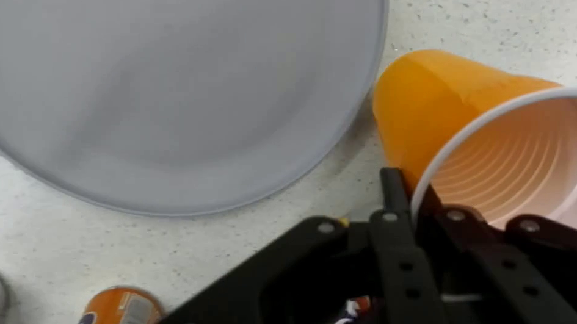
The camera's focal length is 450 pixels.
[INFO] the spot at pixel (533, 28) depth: 0.28 metres.
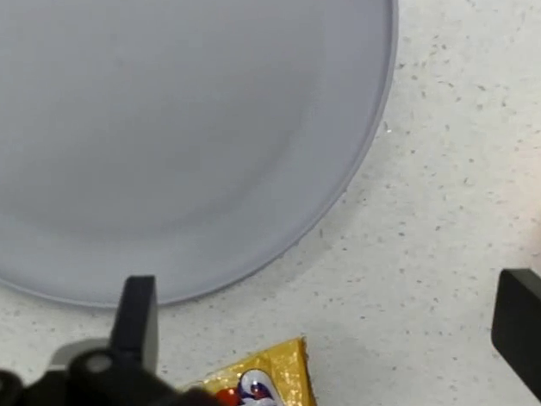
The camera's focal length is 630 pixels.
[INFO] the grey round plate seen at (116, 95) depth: 0.31 metres.
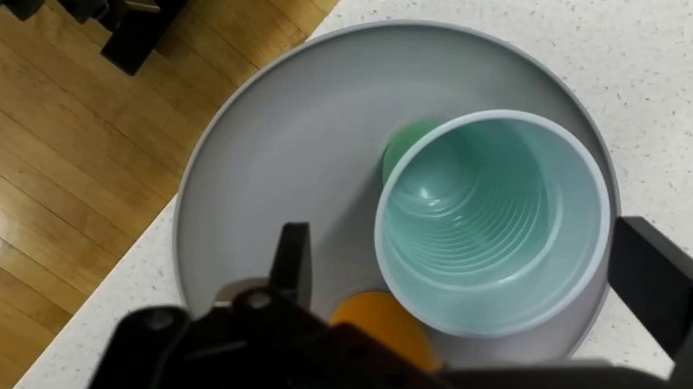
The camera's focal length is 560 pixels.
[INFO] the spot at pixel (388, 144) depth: 0.32 metres.
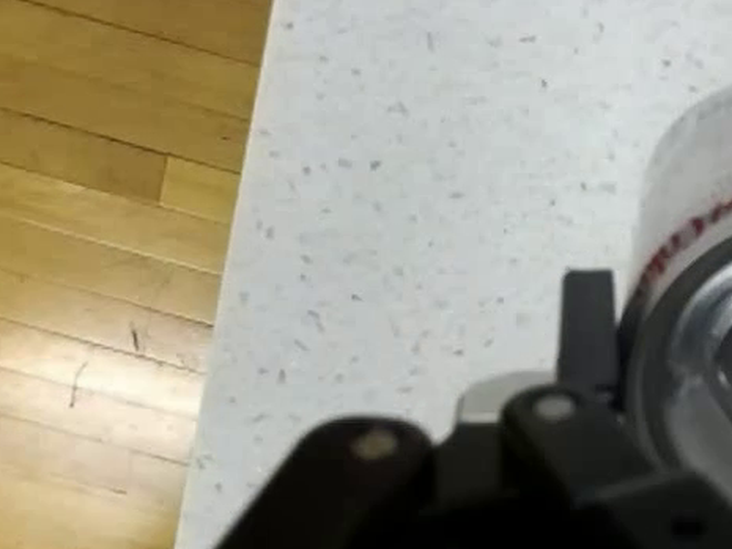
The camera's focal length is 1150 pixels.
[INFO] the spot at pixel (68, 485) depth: 1.43 metres.
